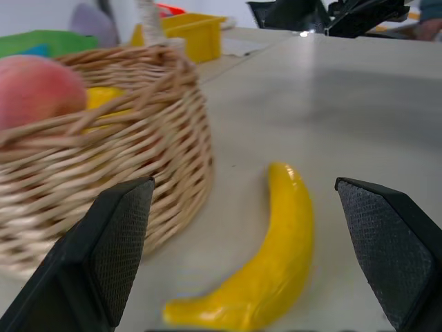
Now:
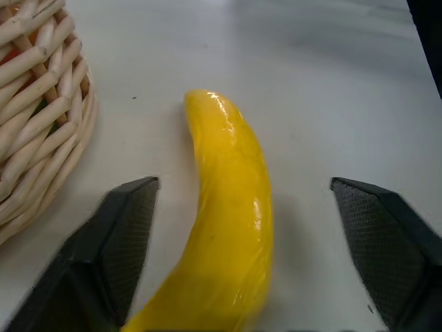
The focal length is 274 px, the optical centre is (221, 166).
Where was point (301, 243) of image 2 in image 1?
[335, 259]
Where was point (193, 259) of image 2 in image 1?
[262, 249]
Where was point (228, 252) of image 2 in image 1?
[282, 248]
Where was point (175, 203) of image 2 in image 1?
[256, 225]
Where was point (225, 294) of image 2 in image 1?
[277, 268]
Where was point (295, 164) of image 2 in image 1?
[341, 211]
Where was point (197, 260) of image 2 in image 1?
[265, 250]
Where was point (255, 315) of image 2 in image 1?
[294, 287]
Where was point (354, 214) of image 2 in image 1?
on the gripper
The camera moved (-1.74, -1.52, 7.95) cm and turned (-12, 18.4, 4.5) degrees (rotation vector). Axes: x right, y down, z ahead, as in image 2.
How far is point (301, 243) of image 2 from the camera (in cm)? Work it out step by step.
In image 1: (335, 259)
Lens distortion: small
Without the rotation = (335, 259) rotated by (12, -18.4, -4.5) degrees = (242, 189)
Parallax in x = 242 - 301 = -59 px
Pixels from centre = 242 - 221 = 21 px
Depth = (focal length * move right - pixels from centre * move ahead) / parallax = (274 * (-1.74) - 21 * 7.95) / (-59) = (-476.76 - 166.95) / (-59) = -643.71 / (-59) = 10.9 cm
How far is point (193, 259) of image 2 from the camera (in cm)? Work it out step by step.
In image 1: (262, 249)
Lens distortion: small
Without the rotation = (262, 249) rotated by (12, -18.4, -4.5) degrees = (177, 189)
Parallax in y = 189 - 259 = -70 px
Pixels from centre = 189 - 166 = 23 px
Depth = (focal length * move down - pixels from centre * move ahead) / parallax = (274 * (-1.52) - 23 * 7.95) / (-70) = (-416.48 - 182.85) / (-70) = -599.33 / (-70) = 8.6 cm
